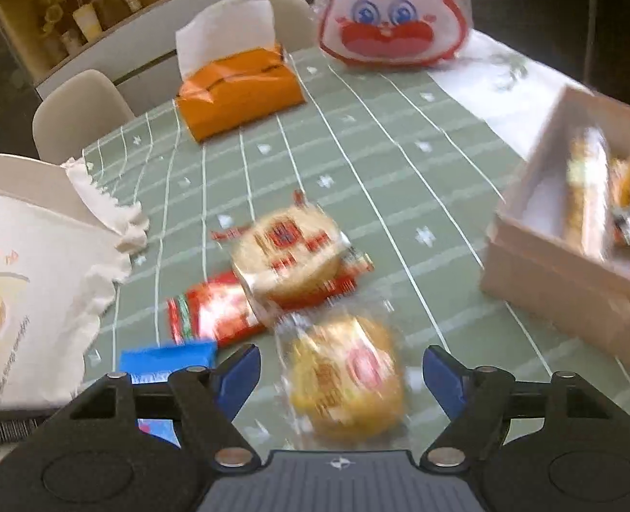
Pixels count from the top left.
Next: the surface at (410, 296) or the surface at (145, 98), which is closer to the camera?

The surface at (410, 296).

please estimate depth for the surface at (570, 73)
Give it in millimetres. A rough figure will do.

1637 millimeters.

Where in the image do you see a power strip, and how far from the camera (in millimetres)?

Power strip not visible.

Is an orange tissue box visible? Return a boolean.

True

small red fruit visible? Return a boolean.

False

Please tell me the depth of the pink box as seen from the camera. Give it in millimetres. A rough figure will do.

147 millimeters.

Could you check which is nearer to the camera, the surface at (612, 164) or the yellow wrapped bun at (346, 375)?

The yellow wrapped bun at (346, 375).

